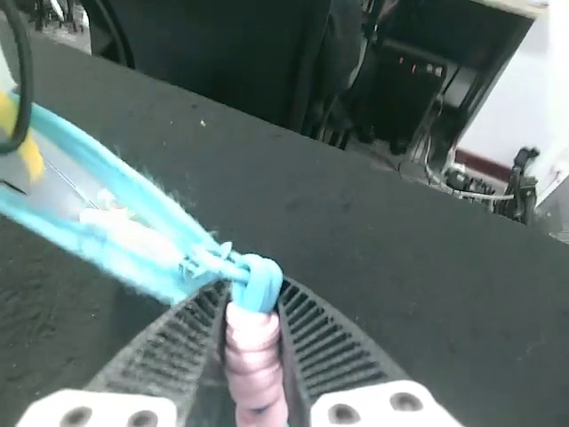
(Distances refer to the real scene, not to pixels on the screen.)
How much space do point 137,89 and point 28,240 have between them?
23.4 centimetres

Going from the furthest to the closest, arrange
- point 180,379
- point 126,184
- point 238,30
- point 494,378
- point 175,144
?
point 238,30
point 175,144
point 494,378
point 126,184
point 180,379

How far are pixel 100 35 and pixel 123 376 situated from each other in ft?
2.734

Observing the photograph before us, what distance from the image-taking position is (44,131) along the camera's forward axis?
0.162 m

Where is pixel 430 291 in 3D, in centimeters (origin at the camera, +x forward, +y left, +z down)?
(34.9, -12.0, 6.7)

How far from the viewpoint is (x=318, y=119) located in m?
0.806

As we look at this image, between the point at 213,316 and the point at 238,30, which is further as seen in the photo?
the point at 238,30

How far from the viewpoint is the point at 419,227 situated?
0.396 m

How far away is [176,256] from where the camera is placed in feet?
0.461

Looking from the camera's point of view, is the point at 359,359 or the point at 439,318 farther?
the point at 439,318

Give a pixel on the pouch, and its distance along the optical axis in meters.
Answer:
(108, 223), 0.149 meters

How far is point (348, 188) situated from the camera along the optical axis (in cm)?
41.8

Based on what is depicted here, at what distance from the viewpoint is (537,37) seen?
123.6 cm

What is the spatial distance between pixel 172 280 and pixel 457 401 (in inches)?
9.82

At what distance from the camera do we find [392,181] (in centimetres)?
43.4

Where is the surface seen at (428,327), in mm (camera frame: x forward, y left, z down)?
(326, -111, 92)

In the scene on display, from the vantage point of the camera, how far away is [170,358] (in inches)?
3.55
